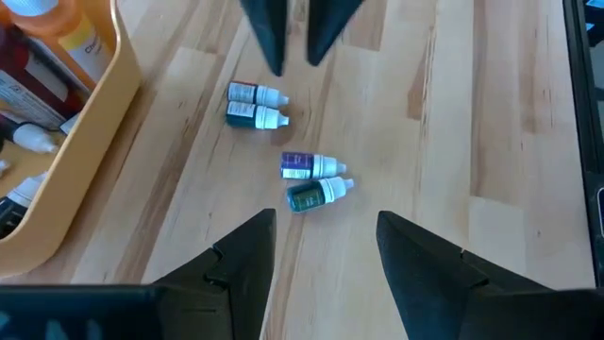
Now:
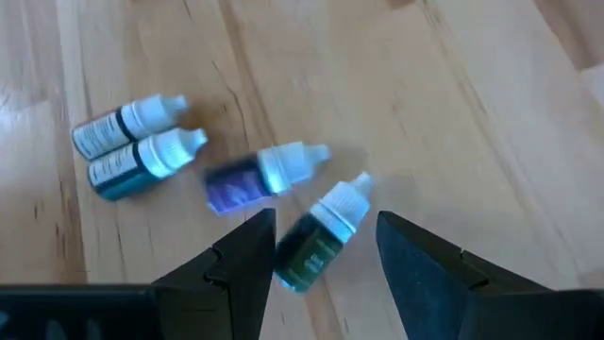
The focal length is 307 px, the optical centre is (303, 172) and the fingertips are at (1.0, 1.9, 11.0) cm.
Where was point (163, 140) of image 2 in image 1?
[270, 112]
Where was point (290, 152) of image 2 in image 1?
[328, 161]
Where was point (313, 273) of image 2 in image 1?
[306, 205]
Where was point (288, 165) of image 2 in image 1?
[325, 167]
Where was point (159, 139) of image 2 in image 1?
[268, 110]
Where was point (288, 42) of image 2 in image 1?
[351, 102]
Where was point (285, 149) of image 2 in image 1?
[327, 159]
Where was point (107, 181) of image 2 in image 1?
[233, 115]
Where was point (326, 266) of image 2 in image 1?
[312, 207]
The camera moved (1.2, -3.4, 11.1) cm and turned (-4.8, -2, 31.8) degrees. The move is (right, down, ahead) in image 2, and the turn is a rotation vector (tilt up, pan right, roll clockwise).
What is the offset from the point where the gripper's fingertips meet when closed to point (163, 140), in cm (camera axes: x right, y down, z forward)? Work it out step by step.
In image 1: (270, 112)
Lens distortion: small
Corrected for the turn = (270, 112) rotated by (4.8, 2, -31.8) degrees = (246, 111)
Disparity in x = 246 - 163 = 83 px
Pixels from centre = 246 - 303 = -57 px
Depth = (focal length · move right - pixels from centre · move ahead) / disparity = (307 · 1.2 - (-57) · 11.1) / 83 = (368.4 - (-632.7)) / 83 = 1001.1 / 83 = 12.1 cm
Right of the camera = (x - centre x) · depth / focal length = (163 - 303) · 12.1 / 307 = -5.5 cm
Down from the camera = (y - centre y) · depth / focal length = (140 - 172) · 12.1 / 307 = -1.3 cm
From the fingertips = (right, down, depth) - fingertips = (-5.5, -1.3, 12.1) - (1.0, 1.9, 11.0) = (-6.5, -3.2, 1.1) cm
Between the fingers? no
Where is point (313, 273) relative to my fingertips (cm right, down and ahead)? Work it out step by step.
In image 1: (306, 205)
Lens distortion: small
Corrected for the turn = (306, 205) rotated by (4.8, 2, -31.8) degrees = (326, 171)
Disparity in y = 171 - 273 = -102 px
Pixels from centre = 171 - 172 = -1 px
Depth = (focal length · move down - pixels from centre · move ahead) / disparity = (307 · (-3.4) - (-1) · 11.1) / (-102) = (-1043.8 - (-11.1)) / (-102) = -1032.7 / (-102) = 10.1 cm
Right of the camera = (x - centre x) · depth / focal length = (313 - 303) · 10.1 / 307 = 0.3 cm
Down from the camera = (y - centre y) · depth / focal length = (273 - 172) · 10.1 / 307 = 3.3 cm
From the fingertips = (right, down, depth) - fingertips = (0.3, 3.3, 10.1) - (1.0, 1.9, 11.0) = (-0.7, 1.4, -0.9) cm
Between the fingers? maybe
